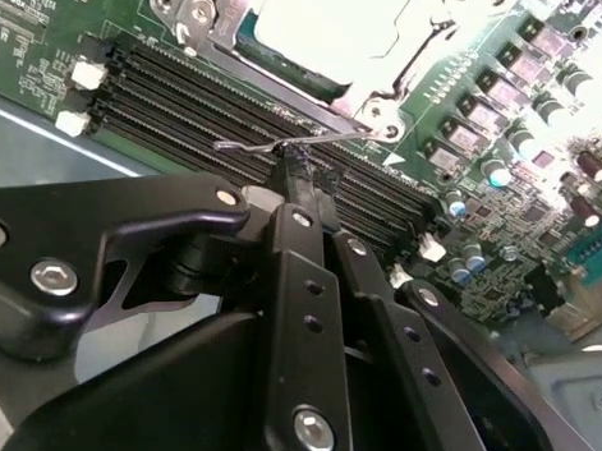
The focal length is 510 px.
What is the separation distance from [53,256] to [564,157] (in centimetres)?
19.5

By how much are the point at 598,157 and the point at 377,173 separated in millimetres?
85

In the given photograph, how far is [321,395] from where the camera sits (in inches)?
2.73

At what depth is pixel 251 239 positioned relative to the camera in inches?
4.41

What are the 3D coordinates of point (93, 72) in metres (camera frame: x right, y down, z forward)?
(-0.069, -0.051, 0.162)

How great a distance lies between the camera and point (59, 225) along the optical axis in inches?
3.10

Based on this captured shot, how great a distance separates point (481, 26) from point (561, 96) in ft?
0.14

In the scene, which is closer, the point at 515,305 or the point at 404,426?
the point at 404,426

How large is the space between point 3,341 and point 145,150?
0.14 meters

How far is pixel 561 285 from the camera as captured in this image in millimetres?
230

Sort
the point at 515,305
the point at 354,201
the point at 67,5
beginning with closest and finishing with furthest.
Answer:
the point at 67,5 → the point at 354,201 → the point at 515,305

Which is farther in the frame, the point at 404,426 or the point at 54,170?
the point at 54,170

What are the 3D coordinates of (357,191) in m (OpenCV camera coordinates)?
(0.023, -0.014, 0.210)

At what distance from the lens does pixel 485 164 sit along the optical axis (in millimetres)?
205

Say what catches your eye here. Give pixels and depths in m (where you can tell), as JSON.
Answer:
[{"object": "cpu cover", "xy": [221, 9], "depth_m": 0.161}, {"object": "thin wire locking lever", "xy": [272, 145]}]

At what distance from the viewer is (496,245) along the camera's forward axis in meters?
0.23

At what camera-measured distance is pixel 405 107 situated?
0.627 ft

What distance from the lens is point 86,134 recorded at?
192 mm
